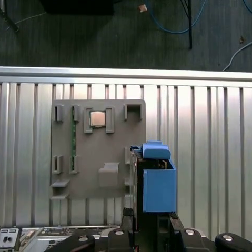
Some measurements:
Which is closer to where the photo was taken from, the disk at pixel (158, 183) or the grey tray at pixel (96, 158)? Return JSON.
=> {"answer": "disk"}
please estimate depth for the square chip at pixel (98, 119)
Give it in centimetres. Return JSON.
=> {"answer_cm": 45.1}
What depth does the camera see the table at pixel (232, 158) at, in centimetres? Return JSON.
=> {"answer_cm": 48.3}
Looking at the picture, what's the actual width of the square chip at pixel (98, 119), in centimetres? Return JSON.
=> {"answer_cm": 2.9}
